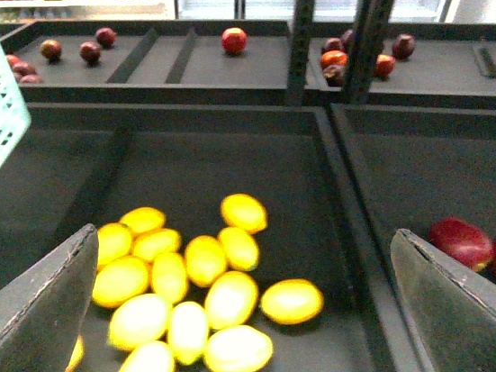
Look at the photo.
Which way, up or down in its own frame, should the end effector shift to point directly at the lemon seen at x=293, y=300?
In the gripper's frame, pointing straight at the lemon seen at x=293, y=300 requires the gripper to move down.
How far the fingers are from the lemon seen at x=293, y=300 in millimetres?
The distance from the fingertips to the lemon seen at x=293, y=300 is 435 millimetres.
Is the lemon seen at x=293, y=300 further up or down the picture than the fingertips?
The lemon seen at x=293, y=300 is further down in the picture.
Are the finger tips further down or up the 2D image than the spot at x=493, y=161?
The finger tips are further down in the 2D image.
